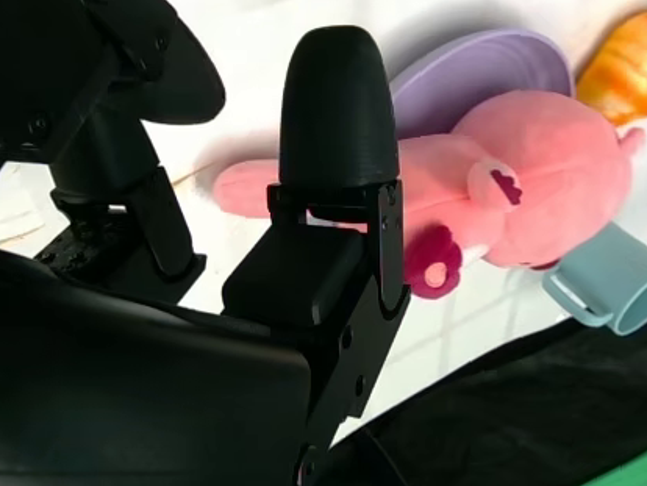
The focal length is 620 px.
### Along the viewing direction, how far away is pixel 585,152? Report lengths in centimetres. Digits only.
33.4

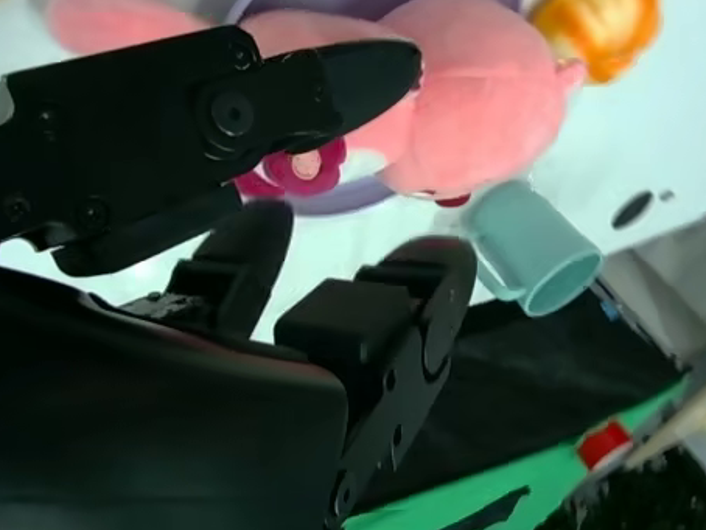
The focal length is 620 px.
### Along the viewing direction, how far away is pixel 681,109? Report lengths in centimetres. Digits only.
56.0

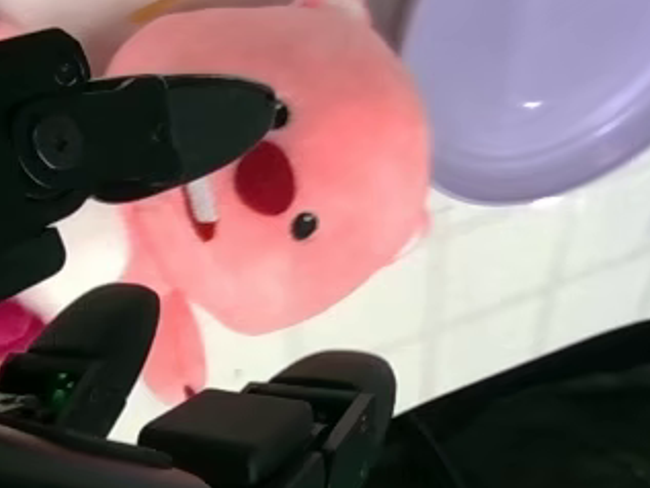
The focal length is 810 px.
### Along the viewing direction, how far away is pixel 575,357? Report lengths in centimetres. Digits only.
95.7

